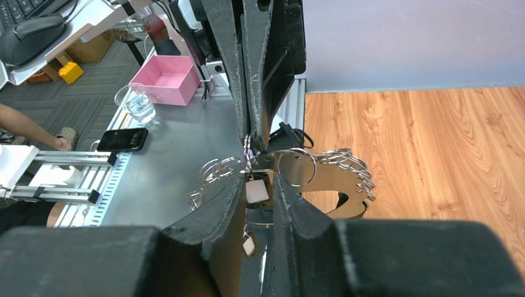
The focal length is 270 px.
Question: How far off is the pink box at pixel (166, 74) from whoever took this picture?
Answer: 35.5 in.

Question: How far is the phone at pixel (124, 139) from me, looking through this camera?
Answer: 29.6 in.

Question: Estimate the pink box at pixel (166, 74)'s real width, not how big it looks in the image.
Answer: 7.8 in.

